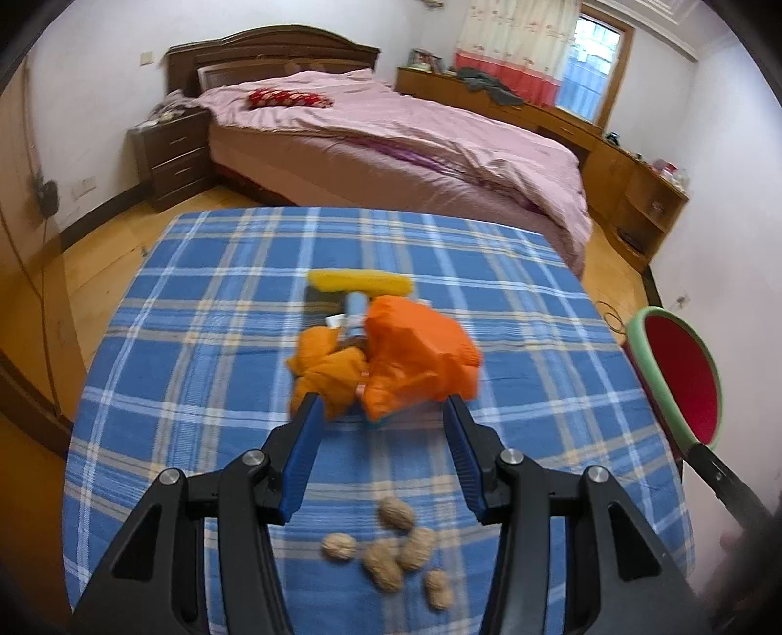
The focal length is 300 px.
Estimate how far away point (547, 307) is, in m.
0.307
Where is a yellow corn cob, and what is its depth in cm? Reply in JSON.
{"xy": [361, 284], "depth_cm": 23.0}
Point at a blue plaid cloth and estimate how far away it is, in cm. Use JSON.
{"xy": [220, 313], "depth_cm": 23.2}
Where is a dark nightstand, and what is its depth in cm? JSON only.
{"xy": [170, 156], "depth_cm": 110.7}
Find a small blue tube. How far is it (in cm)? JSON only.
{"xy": [354, 313], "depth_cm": 20.9}
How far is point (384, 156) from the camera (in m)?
0.890
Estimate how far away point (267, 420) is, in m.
0.181
